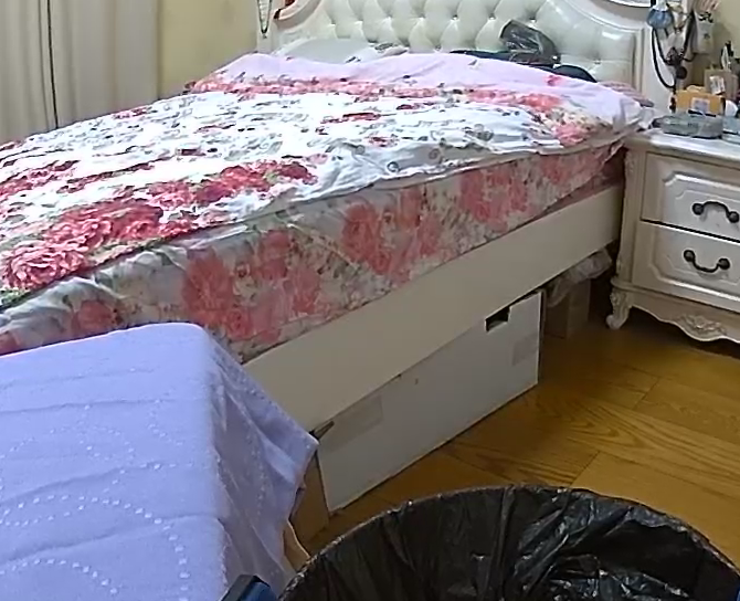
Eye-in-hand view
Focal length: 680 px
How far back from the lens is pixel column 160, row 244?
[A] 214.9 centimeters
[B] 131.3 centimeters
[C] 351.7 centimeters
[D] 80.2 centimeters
[D]
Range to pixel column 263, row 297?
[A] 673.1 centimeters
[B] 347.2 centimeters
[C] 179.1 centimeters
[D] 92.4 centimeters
[D]
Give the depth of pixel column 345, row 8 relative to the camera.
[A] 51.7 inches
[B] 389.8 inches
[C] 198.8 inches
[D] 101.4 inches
[D]
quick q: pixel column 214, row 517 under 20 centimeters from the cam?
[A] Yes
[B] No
[B]
